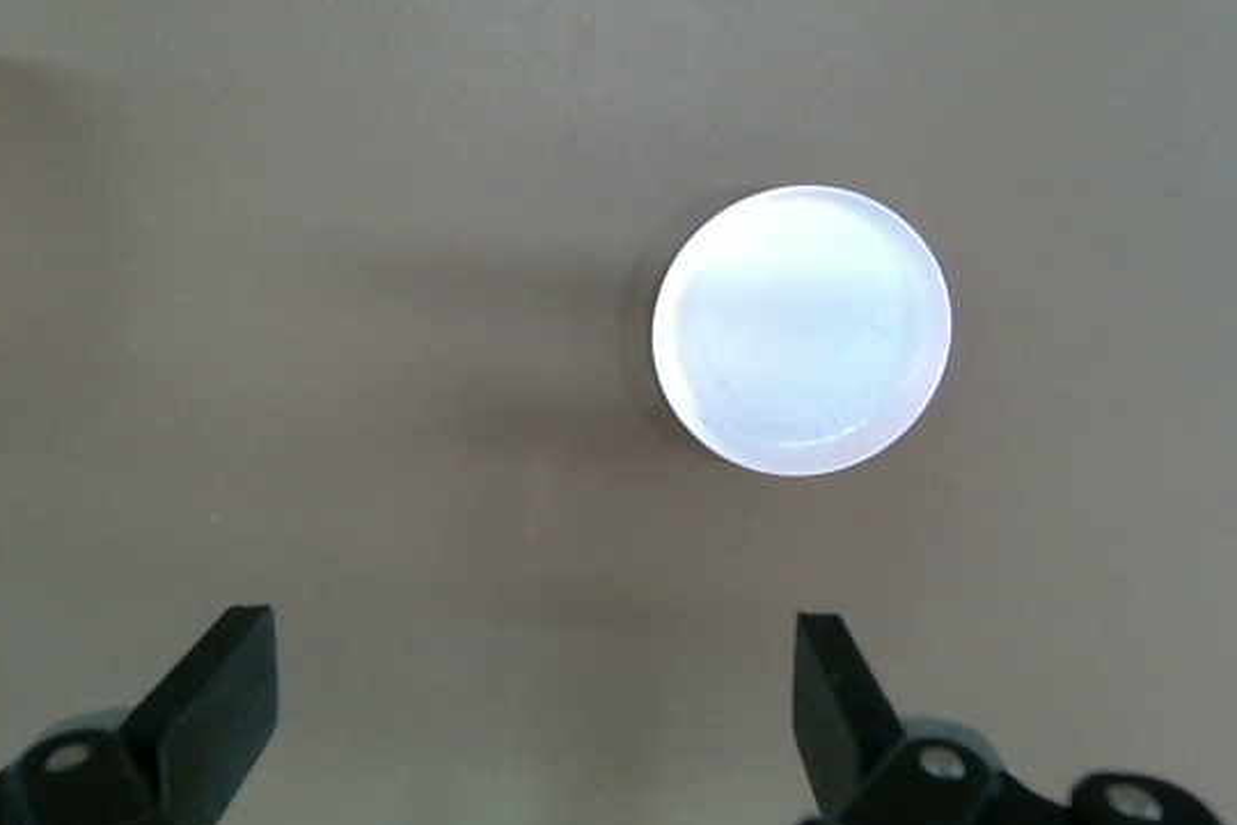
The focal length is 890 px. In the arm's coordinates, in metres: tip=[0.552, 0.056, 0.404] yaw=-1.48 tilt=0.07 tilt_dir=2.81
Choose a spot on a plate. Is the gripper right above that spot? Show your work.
Plate: at (802, 319)
Going straight down, the gripper lands at: (595, 291)
Offset right in the image ≈ 0.132 m
Offset up in the image ≈ -0.019 m
Image right, in the arm's axes = (cos(yaw), sin(yaw)) = (cos(-1.48), sin(-1.48)) = (0.091, -0.996)
Image up, in the arm's axes = (-sin(yaw), cos(yaw)) = (0.996, 0.091)
Move = offset right · image right + offset up · image up = 0.132 · (0.091, -0.996) + (-0.019) · (0.996, 0.091) = (-0.007, -0.133) m
New position = tip + move = (0.552, 0.056) + (-0.007, -0.133) = (0.545, -0.077) m
Distance to move = √((-0.007)² + (-0.133)²) = 0.133 m
Lined up (within 0.02 m)? 0.133 ≥ 0.02, so no
